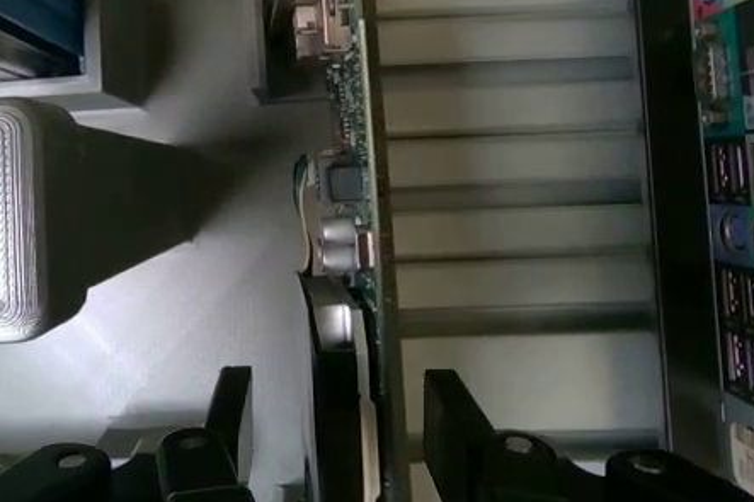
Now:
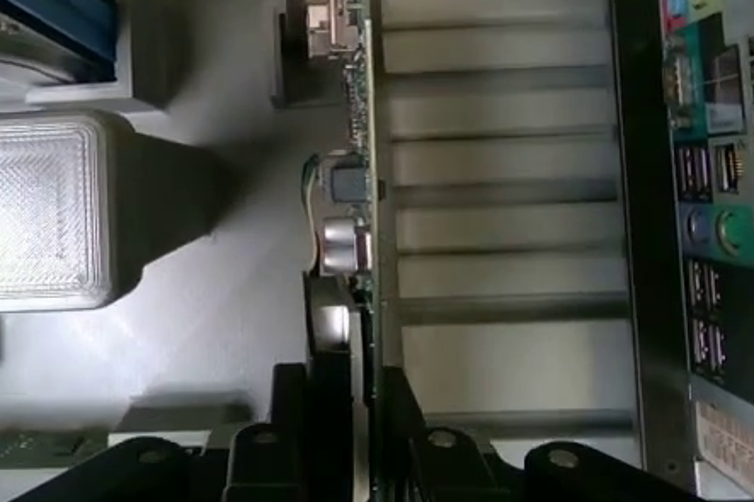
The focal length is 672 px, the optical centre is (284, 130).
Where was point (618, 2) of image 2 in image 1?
out of view
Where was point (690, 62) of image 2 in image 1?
[724, 51]
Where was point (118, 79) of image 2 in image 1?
[84, 73]
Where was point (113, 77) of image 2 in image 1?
[77, 71]
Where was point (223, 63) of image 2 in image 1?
[209, 55]
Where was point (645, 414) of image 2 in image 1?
[674, 435]
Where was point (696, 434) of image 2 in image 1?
[731, 459]
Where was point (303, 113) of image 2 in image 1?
[296, 109]
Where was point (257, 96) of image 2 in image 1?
[241, 89]
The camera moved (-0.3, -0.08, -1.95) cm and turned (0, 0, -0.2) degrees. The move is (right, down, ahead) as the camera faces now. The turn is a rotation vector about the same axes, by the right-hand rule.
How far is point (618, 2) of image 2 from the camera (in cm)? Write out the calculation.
Match in image 1: out of view, so can't triangulate
Depth by eye: about 22.0 cm
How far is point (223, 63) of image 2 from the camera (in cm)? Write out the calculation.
Match in image 1: (209, 55)
Lens distortion: small
Without the rotation = (209, 55) rotated by (0, 0, 0.2) degrees = (209, 55)
Disparity in x = 209 - 223 = -14 px
Pixels from centre = 209 - 284 = -75 px
Depth = (focal length * move right - pixels from centre * move ahead) / disparity = (672 * (-0.3) - (-75) * (-1.95)) / (-14) = (-201.6 - 146.25) / (-14) = -347.85 / (-14) = 24.8 cm
